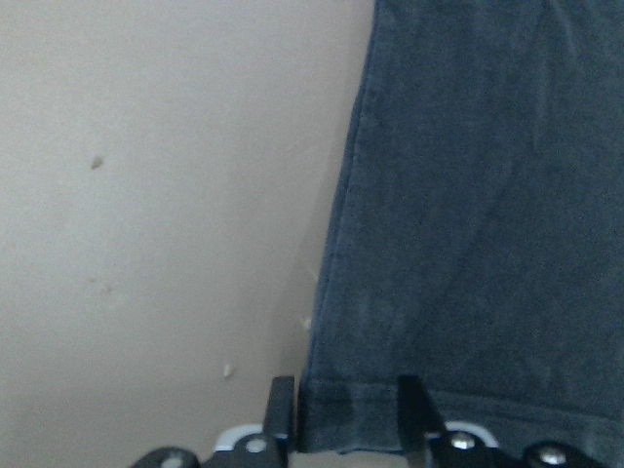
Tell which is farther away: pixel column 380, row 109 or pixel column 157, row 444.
pixel column 380, row 109
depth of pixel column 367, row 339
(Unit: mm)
172
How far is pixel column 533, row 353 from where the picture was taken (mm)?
184
